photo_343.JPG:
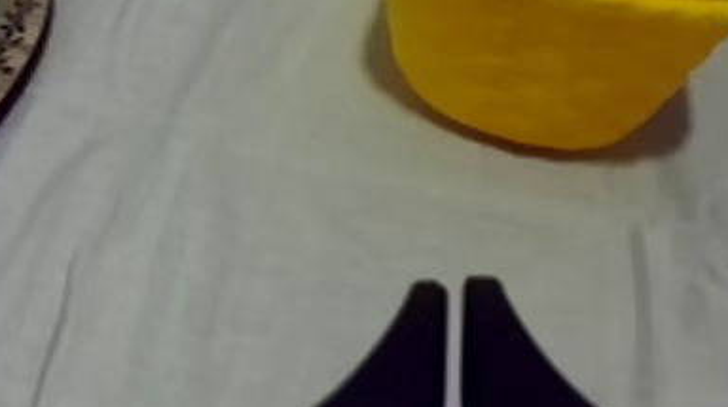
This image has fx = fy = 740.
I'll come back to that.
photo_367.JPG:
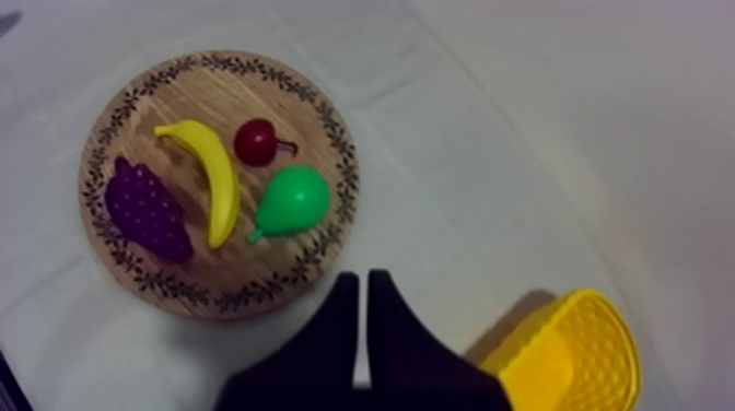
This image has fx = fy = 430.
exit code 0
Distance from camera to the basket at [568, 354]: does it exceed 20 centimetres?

yes

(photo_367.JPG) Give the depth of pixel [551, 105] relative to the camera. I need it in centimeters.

53.9 centimetres

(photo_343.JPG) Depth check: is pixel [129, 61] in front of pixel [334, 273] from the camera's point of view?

no

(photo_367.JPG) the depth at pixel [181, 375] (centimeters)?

34.6 centimetres

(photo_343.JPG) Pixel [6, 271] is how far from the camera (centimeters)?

28.7 centimetres

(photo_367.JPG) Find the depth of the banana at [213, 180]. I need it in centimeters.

38.2 centimetres

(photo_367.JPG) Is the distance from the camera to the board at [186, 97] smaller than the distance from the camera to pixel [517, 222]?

yes

